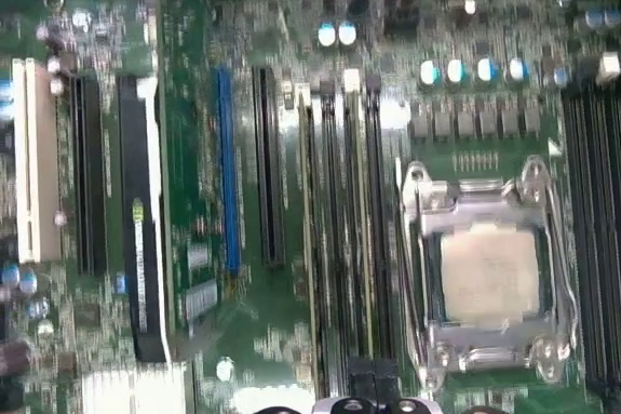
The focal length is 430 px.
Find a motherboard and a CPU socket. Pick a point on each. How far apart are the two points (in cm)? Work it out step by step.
Motherboard: pixel (382, 152), depth ≈ 19.8 cm
CPU socket: pixel (490, 303), depth ≈ 19.0 cm
Gap across the image ≈ 8.3 cm
Depth gap = 19.8 - 19.0 = 0.8 cm
Straight-line distance = √(gap across the image² + depth gap²) = √(8.3² + 0.8²) = 8.3 cm
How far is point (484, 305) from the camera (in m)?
0.19
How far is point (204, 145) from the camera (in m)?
0.16
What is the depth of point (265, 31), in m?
0.20
